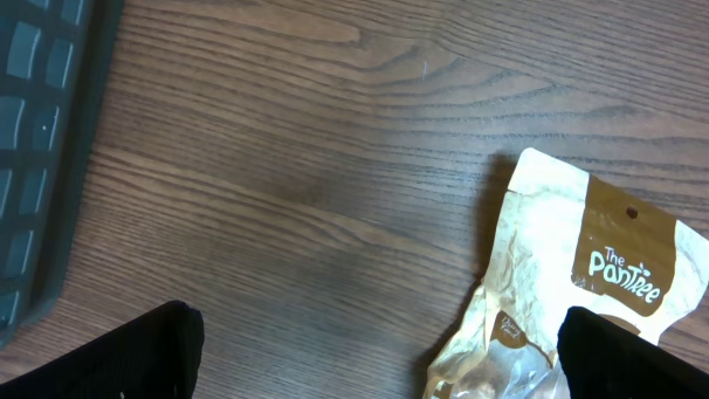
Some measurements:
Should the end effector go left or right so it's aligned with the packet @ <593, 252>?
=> right
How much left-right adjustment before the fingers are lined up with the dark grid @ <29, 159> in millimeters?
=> 185 mm left
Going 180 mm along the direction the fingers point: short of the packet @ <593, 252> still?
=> no
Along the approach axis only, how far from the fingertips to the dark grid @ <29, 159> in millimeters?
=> 117 mm
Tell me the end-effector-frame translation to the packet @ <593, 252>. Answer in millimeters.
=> 119 mm right, then 48 mm down, then 98 mm forward
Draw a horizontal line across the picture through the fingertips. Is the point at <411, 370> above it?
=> no
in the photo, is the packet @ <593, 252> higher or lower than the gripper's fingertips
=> higher
